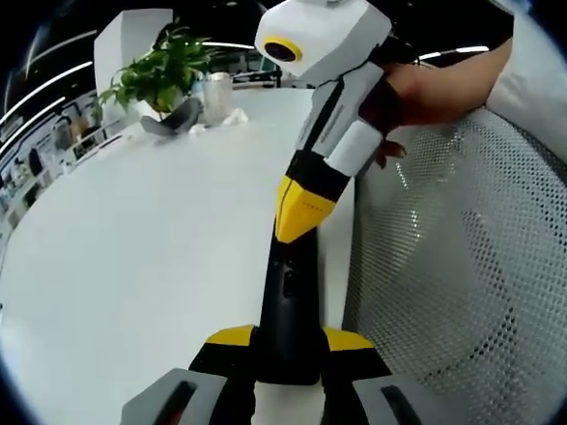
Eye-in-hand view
Estimate how far from the lens the spot at column 129, row 240 is. (Unit: centimeters) Reply in plain English.

By my estimate, the spot at column 129, row 240 is 18.2 cm from the camera.

Estimate how far from the lens the spot at column 262, row 132 is. (Unit: centimeters) Reply in plain English.

By my estimate, the spot at column 262, row 132 is 40.9 cm from the camera.

Estimate how far from the lens the spot at column 234, row 323 is. (Unit: centimeters) Reply in plain English.

By my estimate, the spot at column 234, row 323 is 12.3 cm from the camera.

Estimate how far from the lens the spot at column 334, row 256 is. (Unit: centimeters) Reply in plain English.

By my estimate, the spot at column 334, row 256 is 16.4 cm from the camera.

Estimate how far from the lens the spot at column 354, row 134 is. (Unit: centimeters) Reply in plain English.

By my estimate, the spot at column 354, row 134 is 8.7 cm from the camera.

